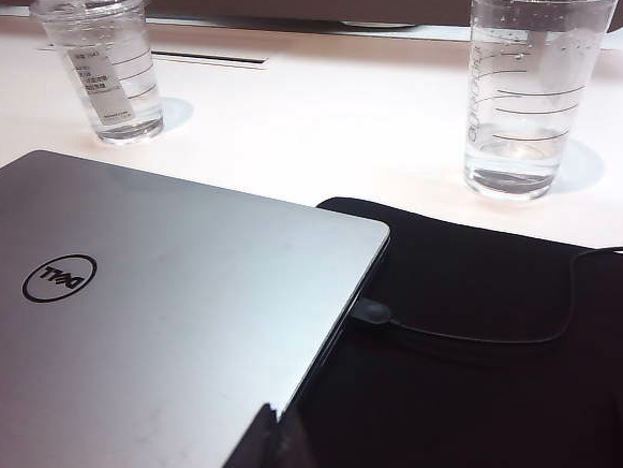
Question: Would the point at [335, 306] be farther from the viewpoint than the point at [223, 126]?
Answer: No.

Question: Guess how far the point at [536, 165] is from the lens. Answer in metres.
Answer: 0.338

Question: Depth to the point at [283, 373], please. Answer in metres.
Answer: 0.220

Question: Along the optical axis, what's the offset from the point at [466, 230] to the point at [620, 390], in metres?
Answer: -0.103

